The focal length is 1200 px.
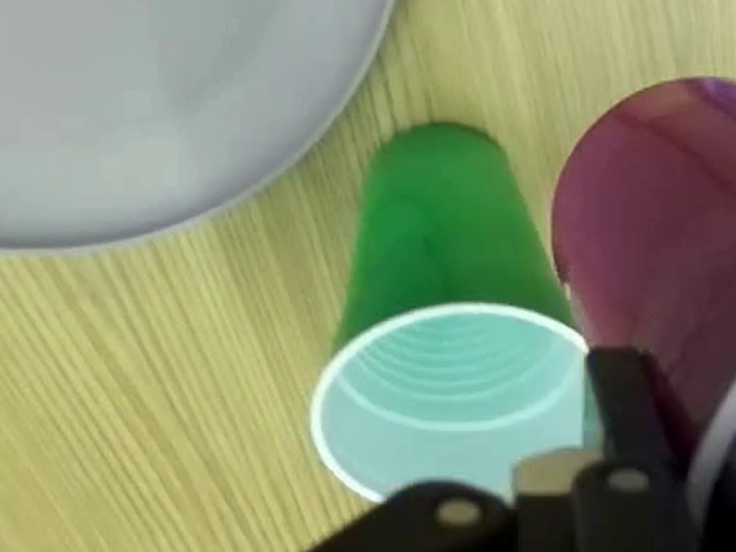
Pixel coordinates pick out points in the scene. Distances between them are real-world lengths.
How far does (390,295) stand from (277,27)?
0.367ft

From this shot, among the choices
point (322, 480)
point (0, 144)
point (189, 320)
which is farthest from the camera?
point (322, 480)

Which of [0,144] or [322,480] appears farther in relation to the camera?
[322,480]

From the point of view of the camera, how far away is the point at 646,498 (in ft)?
0.404

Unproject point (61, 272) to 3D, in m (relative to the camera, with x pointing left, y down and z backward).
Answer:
(0.120, -0.001, -0.477)

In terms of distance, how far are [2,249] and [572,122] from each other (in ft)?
0.704

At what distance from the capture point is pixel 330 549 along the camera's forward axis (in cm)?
11.6

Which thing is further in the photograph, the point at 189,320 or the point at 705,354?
the point at 189,320

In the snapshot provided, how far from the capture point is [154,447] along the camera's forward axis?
0.541 meters

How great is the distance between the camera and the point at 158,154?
1.429 feet

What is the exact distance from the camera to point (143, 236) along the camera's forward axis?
449 millimetres

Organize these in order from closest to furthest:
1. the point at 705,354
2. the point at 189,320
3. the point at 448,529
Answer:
1. the point at 448,529
2. the point at 705,354
3. the point at 189,320

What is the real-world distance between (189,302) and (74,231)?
0.056m

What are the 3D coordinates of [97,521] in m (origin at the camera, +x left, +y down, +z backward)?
(0.128, 0.117, -0.574)

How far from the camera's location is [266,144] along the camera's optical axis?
0.431 metres

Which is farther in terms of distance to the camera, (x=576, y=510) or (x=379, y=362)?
(x=379, y=362)

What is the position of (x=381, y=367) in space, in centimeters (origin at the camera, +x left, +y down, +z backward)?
(-0.4, 3.0, -39.5)

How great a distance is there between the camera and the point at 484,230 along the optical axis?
1.209ft

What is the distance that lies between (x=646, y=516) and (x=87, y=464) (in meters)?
0.458

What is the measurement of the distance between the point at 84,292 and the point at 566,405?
0.205 metres

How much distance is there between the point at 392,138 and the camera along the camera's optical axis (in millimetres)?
432

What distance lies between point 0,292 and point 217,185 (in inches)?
4.21

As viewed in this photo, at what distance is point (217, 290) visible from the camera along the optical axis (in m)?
0.483
